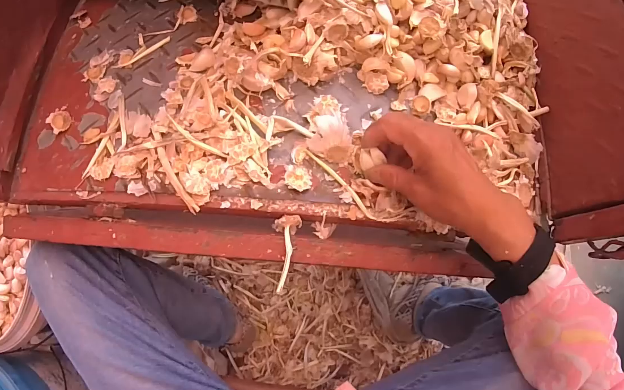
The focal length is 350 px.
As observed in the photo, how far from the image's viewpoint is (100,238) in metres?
0.285

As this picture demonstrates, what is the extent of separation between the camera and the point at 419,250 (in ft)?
1.111

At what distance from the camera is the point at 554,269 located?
21.9 centimetres

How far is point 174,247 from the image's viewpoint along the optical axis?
298 mm

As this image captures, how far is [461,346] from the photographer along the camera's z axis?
13.56 inches

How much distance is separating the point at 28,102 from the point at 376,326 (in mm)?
689

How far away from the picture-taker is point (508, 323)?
0.269 m

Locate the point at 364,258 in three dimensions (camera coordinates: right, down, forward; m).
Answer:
(0.051, 0.060, 0.327)

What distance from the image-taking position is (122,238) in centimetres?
28.9

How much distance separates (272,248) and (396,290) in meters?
0.459

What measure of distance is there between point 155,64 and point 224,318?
41.1 centimetres

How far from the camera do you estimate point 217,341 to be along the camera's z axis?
534 millimetres

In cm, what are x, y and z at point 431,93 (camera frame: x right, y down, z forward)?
(13.1, -11.1, 35.0)

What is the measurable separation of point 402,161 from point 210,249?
19.2 cm

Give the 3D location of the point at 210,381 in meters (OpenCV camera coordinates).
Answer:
(-0.113, 0.213, 0.346)

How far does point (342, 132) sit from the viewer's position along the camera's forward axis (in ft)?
1.016
